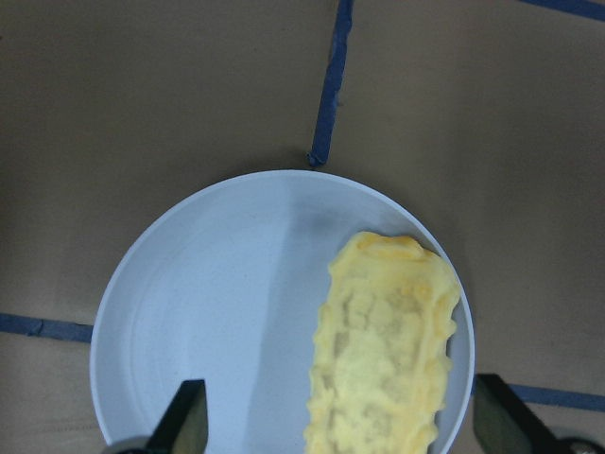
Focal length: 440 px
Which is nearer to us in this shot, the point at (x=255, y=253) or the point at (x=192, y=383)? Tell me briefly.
The point at (x=192, y=383) is closest.
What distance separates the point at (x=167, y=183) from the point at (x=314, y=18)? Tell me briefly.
That's roughly 5.0 inches.
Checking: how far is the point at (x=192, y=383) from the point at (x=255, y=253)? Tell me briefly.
About 4.5 inches, straight-line.
